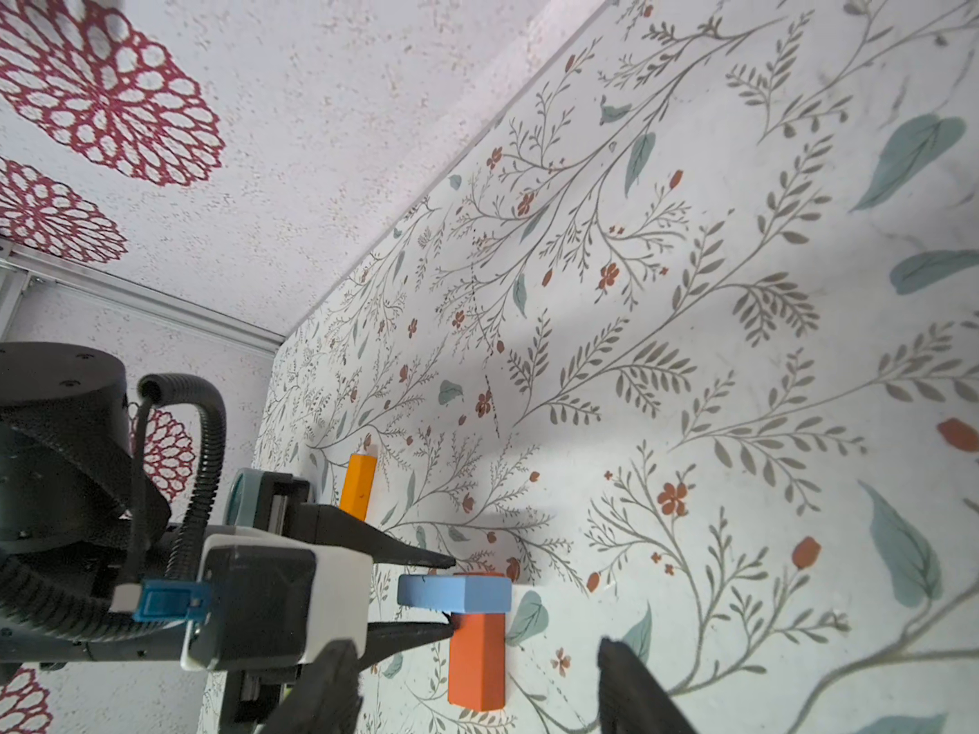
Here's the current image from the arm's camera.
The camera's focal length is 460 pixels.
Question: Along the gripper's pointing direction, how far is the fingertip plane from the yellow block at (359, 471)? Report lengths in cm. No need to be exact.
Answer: Still 27 cm.

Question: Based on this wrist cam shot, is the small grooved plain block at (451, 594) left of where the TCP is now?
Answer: Yes

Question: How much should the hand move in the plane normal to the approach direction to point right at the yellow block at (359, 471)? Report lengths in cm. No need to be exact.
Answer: To line the gripper up with the yellow block at (359, 471) in its own frame, it should move 10 cm to the left and 14 cm down.

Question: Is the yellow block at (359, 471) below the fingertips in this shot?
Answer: No.

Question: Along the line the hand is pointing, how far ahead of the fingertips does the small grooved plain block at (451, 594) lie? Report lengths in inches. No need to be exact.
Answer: 4 in more.

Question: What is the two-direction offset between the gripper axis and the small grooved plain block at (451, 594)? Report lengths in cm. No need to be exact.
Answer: It's 1 cm to the left and 8 cm down.

